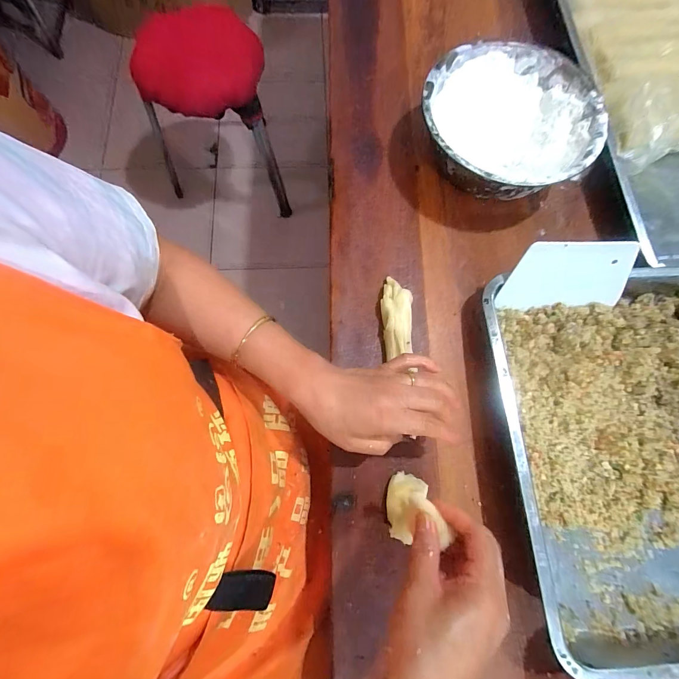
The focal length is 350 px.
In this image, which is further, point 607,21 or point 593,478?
point 607,21

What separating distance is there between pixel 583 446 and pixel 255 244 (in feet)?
3.733

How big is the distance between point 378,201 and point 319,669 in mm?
559

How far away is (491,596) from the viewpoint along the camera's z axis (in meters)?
0.235

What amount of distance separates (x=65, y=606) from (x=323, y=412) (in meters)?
0.214

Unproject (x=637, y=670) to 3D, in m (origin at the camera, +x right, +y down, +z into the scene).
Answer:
(0.256, 0.284, 0.298)

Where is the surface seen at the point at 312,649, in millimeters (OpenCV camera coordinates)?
(-30, 340, 380)

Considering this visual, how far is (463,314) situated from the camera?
17.38 inches

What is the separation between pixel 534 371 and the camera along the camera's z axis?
397mm

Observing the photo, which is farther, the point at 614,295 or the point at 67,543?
the point at 614,295

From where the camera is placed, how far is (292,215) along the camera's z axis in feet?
4.047

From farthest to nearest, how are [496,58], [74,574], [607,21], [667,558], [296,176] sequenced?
1. [296,176]
2. [607,21]
3. [496,58]
4. [667,558]
5. [74,574]

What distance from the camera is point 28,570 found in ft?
0.410

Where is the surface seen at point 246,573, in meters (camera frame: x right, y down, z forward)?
(-0.083, 0.210, 0.311)

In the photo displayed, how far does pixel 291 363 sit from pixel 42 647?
237 millimetres

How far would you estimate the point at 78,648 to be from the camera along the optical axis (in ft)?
0.451

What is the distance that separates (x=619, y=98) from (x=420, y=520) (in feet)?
2.102

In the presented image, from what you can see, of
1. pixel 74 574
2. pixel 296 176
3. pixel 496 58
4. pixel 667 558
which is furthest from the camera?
pixel 296 176

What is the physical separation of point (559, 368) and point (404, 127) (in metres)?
0.362

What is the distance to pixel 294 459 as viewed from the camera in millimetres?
414

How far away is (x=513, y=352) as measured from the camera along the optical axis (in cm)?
40.5

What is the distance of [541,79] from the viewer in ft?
1.557
